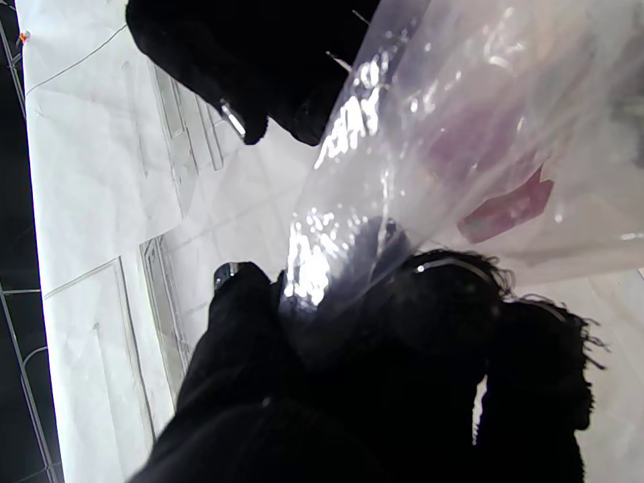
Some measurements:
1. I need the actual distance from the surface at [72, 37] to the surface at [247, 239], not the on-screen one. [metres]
0.629 m
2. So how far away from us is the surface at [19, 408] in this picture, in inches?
64.6 in
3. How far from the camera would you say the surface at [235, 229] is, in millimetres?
612 mm
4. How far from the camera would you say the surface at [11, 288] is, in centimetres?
177.2 cm
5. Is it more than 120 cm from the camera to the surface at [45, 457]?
yep
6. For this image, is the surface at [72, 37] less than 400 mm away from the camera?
nope
